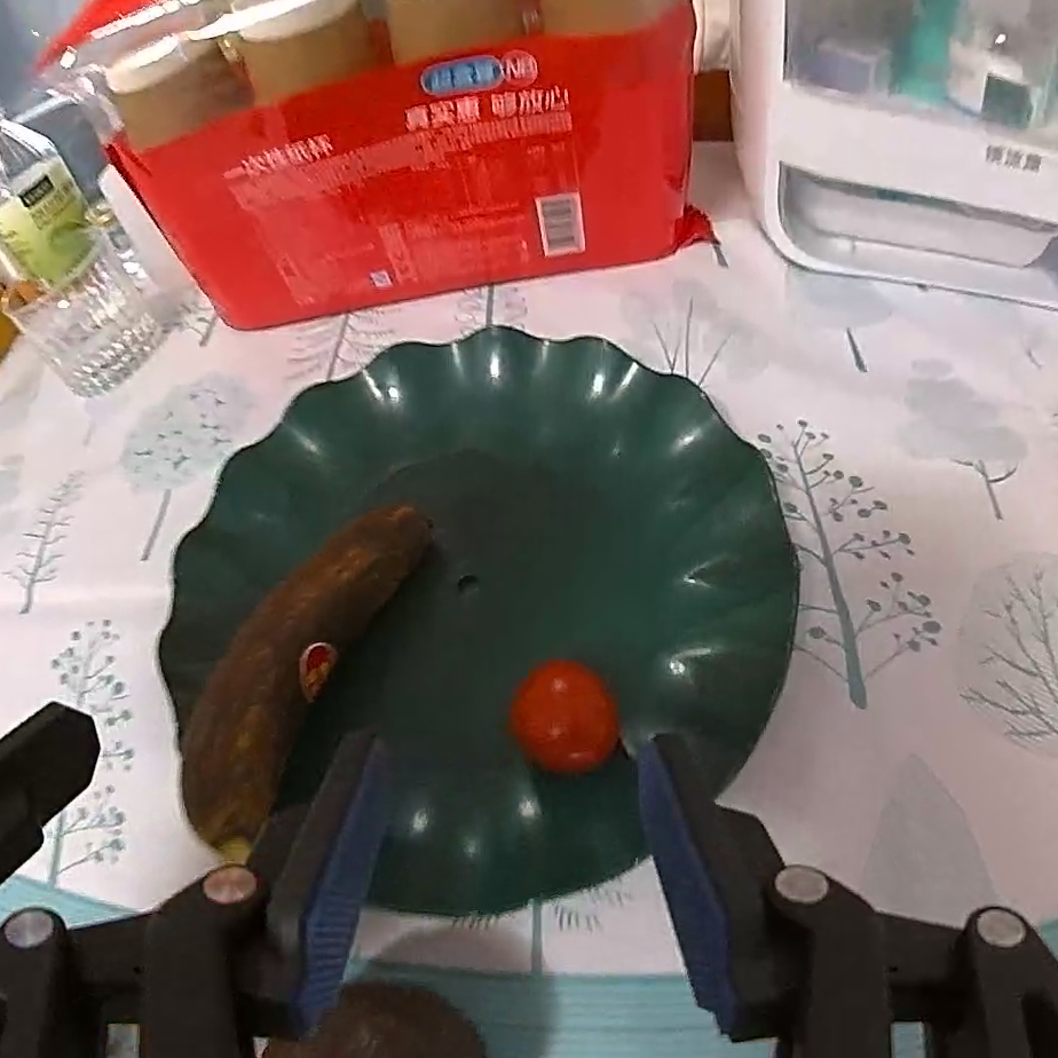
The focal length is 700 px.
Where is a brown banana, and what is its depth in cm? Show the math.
Position in the image: (283, 650)
Edge pixels: (237, 631), (322, 682)
Size in the image = sqrt((322 - 237)^2 + (682 - 631)^2) = 99 px
Actual size: about 3.5 cm
Depth = focal length * actual size / size in the image = 700 * 3.5 / 99 = 24.7 cm
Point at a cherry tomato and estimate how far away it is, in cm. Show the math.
Position in the image: (563, 712)
Edge pixels: (565, 661), (565, 773)
Size in the image = 773 - 661 = 112 px
Actual size: about 3.5 cm
Depth = focal length * actual size / size in the image = 700 * 3.5 / 112 = 21.9 cm
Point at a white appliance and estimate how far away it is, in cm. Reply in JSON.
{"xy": [907, 149], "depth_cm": 24.0}
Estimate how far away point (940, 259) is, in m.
0.313
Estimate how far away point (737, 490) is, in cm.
25.1
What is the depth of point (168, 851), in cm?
23.5
